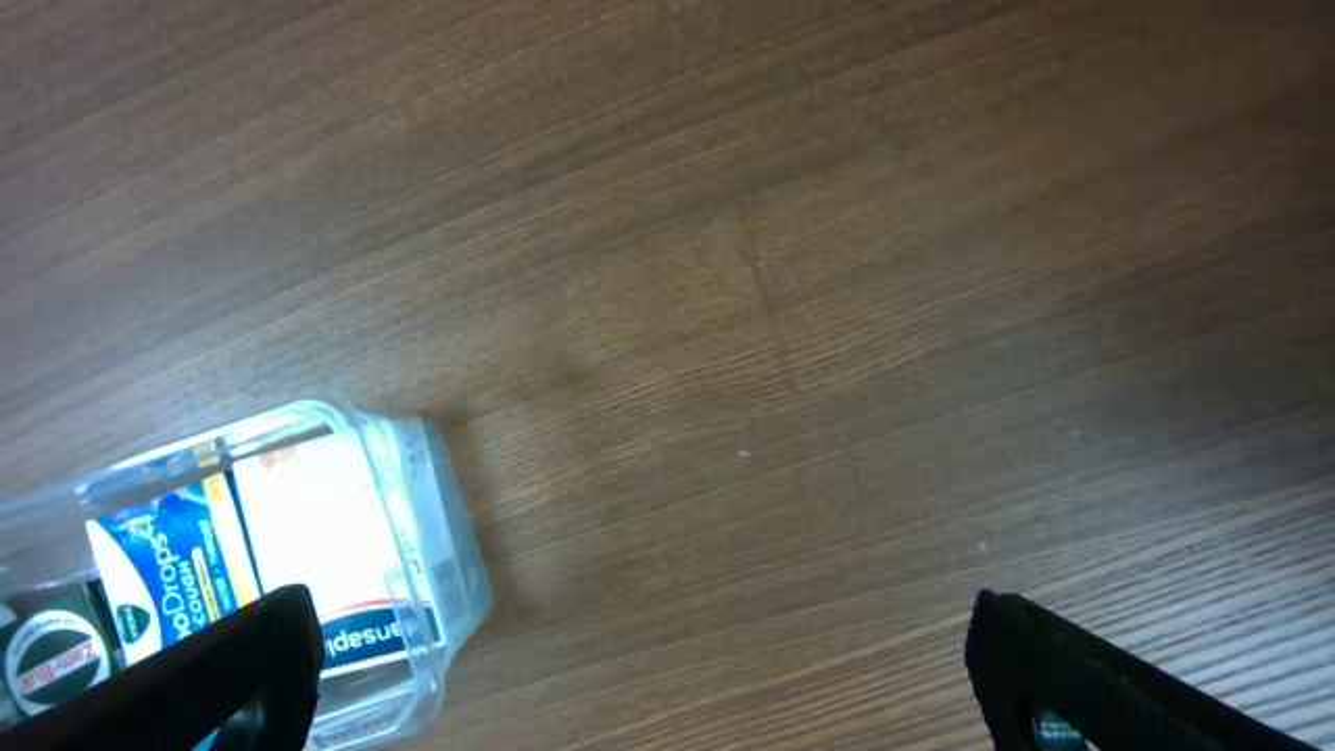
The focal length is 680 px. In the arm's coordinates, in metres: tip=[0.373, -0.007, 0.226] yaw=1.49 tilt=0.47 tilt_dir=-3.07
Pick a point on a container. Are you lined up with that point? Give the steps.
Container: pixel (420, 564)
Spot straight below the gripper: (700, 460)
Offset right in the image ≈ -0.125 m
Offset up in the image ≈ -0.045 m
Image right, in the arm's axes = (cos(yaw), sin(yaw)) = (cos(1.49), sin(1.49)) = (0.081, 0.997)
Image up, in the arm's axes = (-sin(yaw), cos(yaw)) = (-0.997, 0.081)
Move = offset right * image right + offset up * image up = -0.125 * (0.081, 0.997) + (-0.045) * (-0.997, 0.081) = (0.035, -0.128) m
Target = tip + move = (0.373, -0.007) + (0.035, -0.128) = (0.408, -0.135) m
Distance to move = sqrt(0.035^2 + (-0.128)^2) = 0.133 m
Lined up (within 0.02 m)? 0.133 >= 0.02, so no
